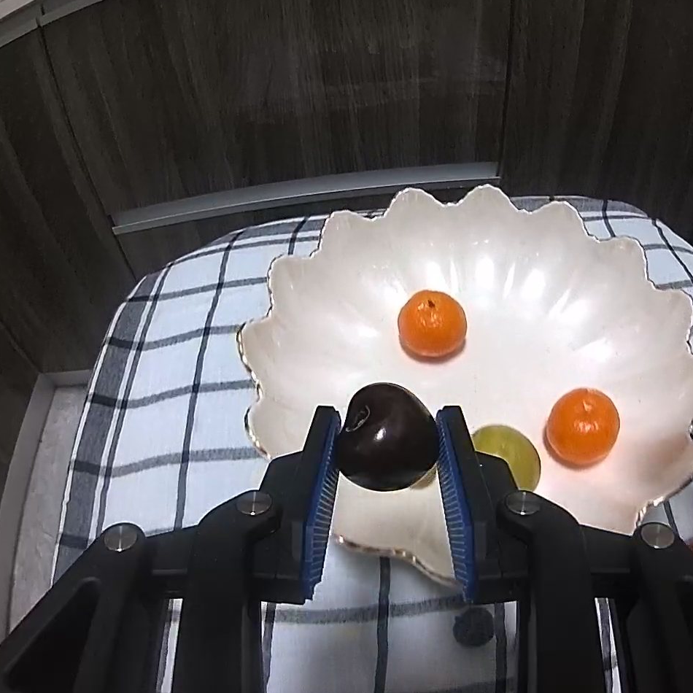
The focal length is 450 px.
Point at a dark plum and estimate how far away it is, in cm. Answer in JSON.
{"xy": [387, 445], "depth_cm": 10.8}
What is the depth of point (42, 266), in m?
0.603
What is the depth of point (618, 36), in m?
0.470
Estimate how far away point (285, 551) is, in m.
0.066
